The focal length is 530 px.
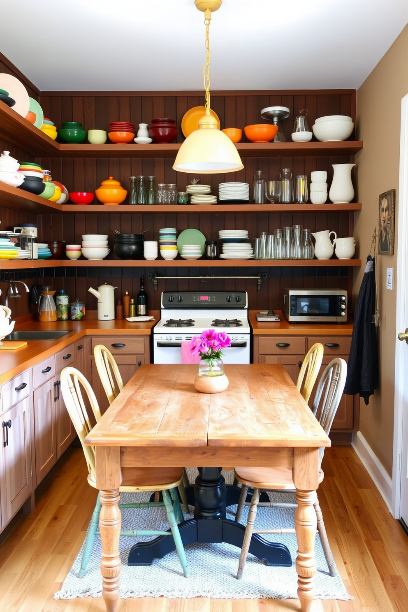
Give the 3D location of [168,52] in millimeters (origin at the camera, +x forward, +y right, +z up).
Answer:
(3398, -227, 1612)

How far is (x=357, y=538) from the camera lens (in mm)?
2635

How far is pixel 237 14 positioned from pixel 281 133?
1342 mm

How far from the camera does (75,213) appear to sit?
436 centimetres

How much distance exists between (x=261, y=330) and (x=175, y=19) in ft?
6.68

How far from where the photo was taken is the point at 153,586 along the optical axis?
2.26 meters

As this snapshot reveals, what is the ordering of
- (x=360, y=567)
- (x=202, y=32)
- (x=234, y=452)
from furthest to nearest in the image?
(x=202, y=32) > (x=360, y=567) > (x=234, y=452)

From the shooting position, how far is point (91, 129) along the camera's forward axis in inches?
167

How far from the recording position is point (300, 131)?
13.2ft

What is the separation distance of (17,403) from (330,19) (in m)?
2.61

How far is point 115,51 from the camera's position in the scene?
3.37 m

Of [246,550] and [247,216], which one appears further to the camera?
[247,216]

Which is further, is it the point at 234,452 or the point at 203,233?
the point at 203,233

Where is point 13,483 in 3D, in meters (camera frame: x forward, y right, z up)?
(2.57, -0.92, -0.85)

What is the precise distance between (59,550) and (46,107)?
330 cm

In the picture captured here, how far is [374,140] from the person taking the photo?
11.8 ft

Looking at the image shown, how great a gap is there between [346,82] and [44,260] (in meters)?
2.57

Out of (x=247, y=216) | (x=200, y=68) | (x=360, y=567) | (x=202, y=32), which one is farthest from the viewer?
(x=247, y=216)

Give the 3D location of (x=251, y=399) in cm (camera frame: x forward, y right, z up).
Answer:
(240, 21, -42)

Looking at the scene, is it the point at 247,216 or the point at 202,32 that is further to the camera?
the point at 247,216

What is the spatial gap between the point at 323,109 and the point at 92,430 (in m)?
3.32

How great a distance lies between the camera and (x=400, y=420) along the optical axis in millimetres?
2875

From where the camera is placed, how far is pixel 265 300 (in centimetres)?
445
